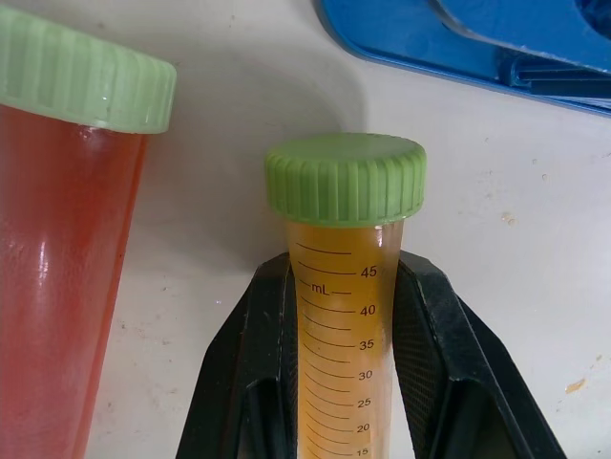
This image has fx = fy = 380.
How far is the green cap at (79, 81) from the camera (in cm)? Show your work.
Physical size ≈ 1.4 cm
Edge pixels: (68, 121), (92, 37)
Apparent size = √((92 - 68)² + (121 - 37)²) = 87 px
Depth = focal length × physical size / apparent size = 380 × 1.4 / 87 = 6.1 cm
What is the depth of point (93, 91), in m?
0.06
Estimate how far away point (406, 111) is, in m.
0.10
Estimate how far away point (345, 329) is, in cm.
8.7
